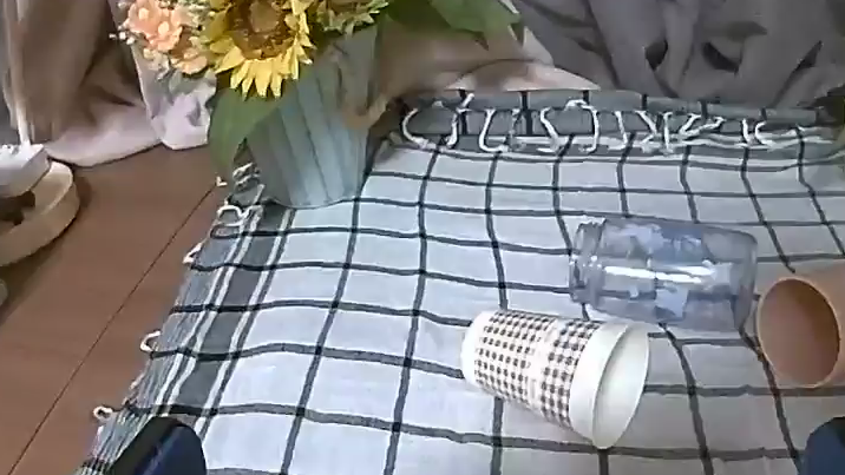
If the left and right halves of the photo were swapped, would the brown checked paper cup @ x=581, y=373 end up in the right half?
no

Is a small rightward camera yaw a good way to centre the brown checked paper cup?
yes

